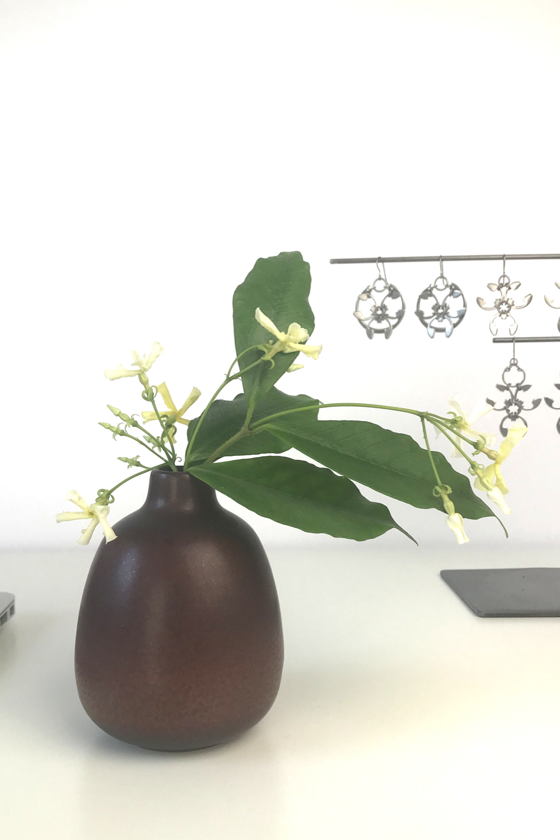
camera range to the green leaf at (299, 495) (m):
0.41
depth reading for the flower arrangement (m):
0.41
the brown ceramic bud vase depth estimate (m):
0.40
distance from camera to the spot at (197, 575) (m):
0.41
